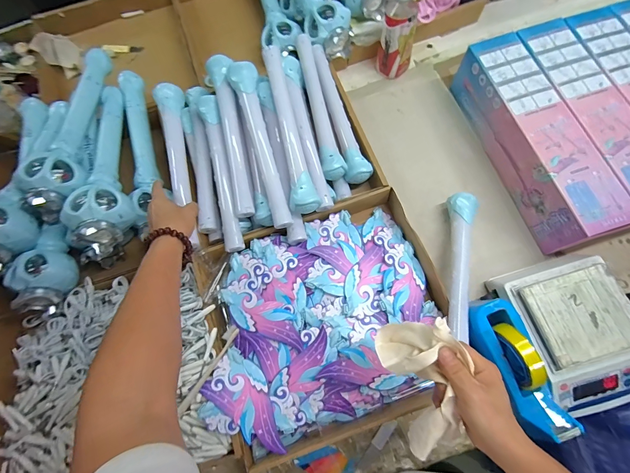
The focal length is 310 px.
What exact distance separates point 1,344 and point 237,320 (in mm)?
427

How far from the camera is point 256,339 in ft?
1.686

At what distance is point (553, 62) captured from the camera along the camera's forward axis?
575 millimetres

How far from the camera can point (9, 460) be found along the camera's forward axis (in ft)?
1.554

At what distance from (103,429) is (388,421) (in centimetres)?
42.2

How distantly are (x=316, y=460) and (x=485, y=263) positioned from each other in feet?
1.496

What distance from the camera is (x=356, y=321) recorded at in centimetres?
53.0

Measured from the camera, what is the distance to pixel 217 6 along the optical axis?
2.760 ft

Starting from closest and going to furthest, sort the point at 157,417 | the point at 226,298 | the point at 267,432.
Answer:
the point at 157,417, the point at 267,432, the point at 226,298

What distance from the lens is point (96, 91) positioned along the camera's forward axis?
2.051 feet

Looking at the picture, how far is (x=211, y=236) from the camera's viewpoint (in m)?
0.604

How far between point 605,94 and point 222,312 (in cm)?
77.8

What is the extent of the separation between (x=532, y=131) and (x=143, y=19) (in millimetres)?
951

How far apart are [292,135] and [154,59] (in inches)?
20.11

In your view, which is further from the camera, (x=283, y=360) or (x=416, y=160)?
(x=416, y=160)

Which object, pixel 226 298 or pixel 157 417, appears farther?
pixel 226 298

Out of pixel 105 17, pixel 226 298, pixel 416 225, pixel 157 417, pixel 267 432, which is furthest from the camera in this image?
pixel 105 17

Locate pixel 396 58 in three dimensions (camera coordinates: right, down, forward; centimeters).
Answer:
(17.7, -38.5, 67.2)

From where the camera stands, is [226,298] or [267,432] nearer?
[267,432]

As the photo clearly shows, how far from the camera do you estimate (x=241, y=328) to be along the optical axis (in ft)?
1.698

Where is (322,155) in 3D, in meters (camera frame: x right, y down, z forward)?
(0.014, -0.153, 0.586)

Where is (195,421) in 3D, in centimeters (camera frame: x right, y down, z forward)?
(-18.5, 28.7, 48.2)

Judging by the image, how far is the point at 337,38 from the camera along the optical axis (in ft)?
2.082
